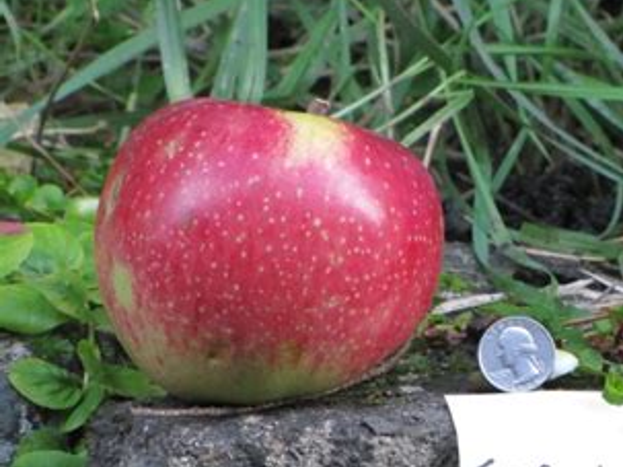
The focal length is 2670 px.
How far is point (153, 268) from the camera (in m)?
0.817
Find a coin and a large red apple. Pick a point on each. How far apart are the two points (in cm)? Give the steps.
Coin: pixel (517, 354), depth ~ 85.9 cm
Large red apple: pixel (264, 252), depth ~ 81.0 cm
Offset across the image ~ 8.4 cm
Depth offset = 85.9 - 81.0 = 4.9 cm
Distance = sqrt(offset across the image**2 + depth offset**2) = sqrt(8.4**2 + 4.9**2) = 9.7 cm
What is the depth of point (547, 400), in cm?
84.1
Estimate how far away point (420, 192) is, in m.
0.847
